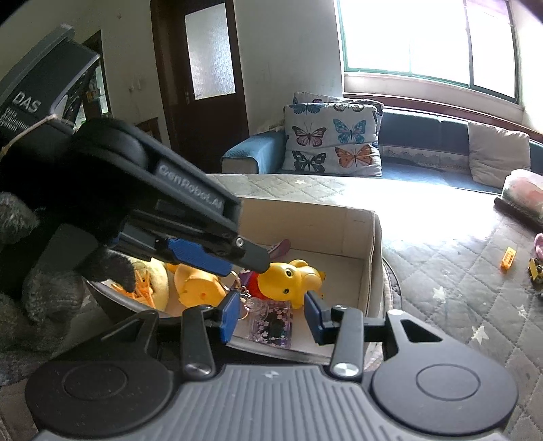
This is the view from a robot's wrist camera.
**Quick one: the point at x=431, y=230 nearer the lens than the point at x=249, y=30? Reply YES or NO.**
YES.

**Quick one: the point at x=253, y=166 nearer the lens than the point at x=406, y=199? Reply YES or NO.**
NO.

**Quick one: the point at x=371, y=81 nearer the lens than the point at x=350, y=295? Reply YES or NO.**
NO.

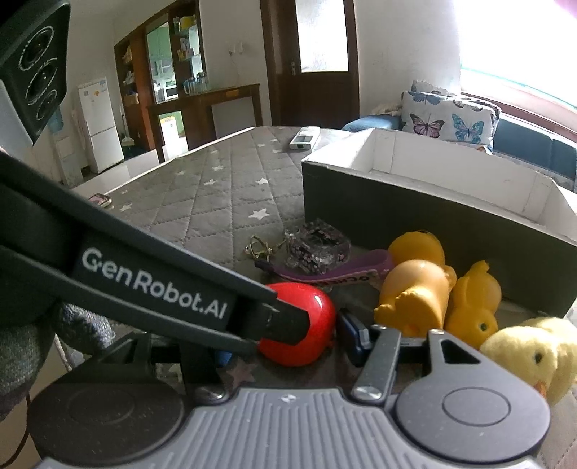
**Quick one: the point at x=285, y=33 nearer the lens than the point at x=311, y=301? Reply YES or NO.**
NO.

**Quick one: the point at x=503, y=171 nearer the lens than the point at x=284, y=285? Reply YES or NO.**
NO.

